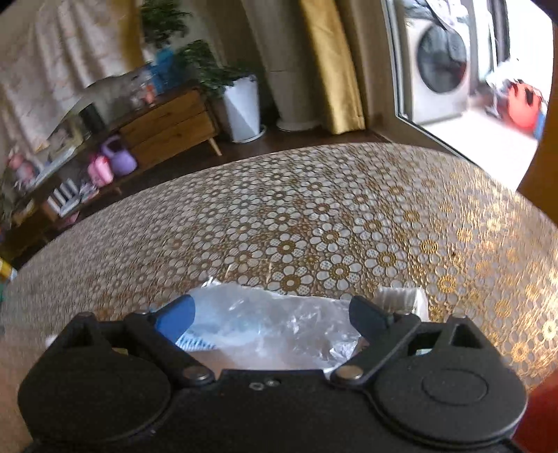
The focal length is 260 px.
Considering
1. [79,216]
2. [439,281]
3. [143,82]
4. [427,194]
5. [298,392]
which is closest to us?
[298,392]

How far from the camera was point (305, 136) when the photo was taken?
1.40m

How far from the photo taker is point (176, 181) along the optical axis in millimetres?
453

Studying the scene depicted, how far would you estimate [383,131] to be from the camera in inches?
48.57

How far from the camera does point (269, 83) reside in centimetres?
133.0

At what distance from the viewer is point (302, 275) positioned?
252 millimetres

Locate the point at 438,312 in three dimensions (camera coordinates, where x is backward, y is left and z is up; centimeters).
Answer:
(-18.6, -14.2, -6.5)

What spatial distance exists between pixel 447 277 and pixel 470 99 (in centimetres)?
193.9

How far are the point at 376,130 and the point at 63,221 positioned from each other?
6.952 feet

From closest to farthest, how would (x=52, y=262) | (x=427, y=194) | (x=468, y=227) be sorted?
(x=468, y=227), (x=427, y=194), (x=52, y=262)

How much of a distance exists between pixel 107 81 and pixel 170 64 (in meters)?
0.44

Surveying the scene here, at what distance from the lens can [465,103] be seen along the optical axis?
4.067 feet

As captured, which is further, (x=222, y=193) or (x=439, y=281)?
(x=222, y=193)

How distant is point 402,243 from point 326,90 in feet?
3.79

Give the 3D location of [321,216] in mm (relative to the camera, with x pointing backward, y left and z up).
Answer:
(-298, -54, 24)

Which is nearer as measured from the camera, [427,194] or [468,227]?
[468,227]

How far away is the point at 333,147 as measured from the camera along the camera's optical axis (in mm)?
389

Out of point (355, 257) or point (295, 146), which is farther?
point (295, 146)

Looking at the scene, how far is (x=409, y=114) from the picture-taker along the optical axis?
123.8cm

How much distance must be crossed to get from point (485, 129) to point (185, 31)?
1.95 m

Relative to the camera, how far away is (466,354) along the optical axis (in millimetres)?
54

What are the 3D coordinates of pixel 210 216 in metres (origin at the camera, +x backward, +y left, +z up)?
(-0.353, 0.089, 0.030)

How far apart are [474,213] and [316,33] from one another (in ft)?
3.73
